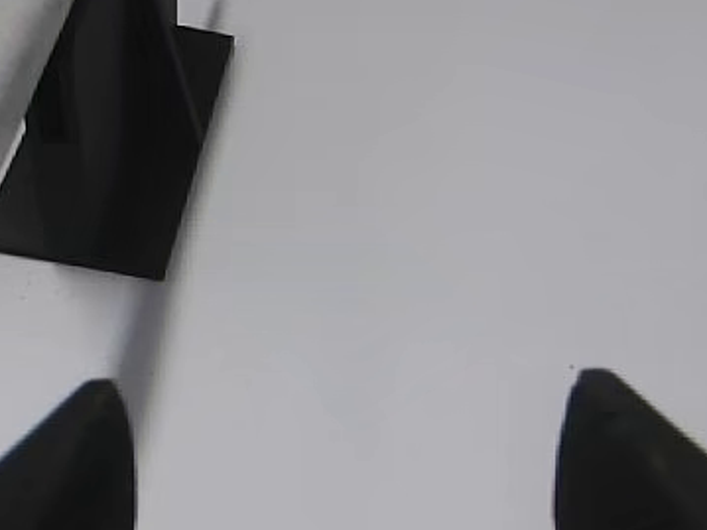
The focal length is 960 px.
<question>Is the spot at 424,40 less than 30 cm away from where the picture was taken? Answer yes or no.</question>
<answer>no</answer>
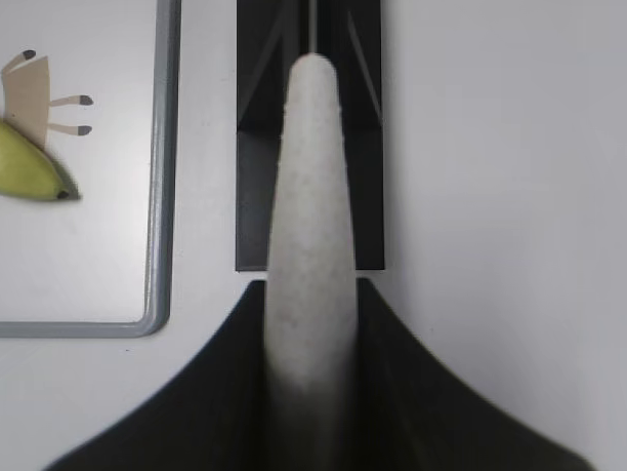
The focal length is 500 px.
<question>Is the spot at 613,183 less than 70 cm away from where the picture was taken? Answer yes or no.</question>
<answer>yes</answer>
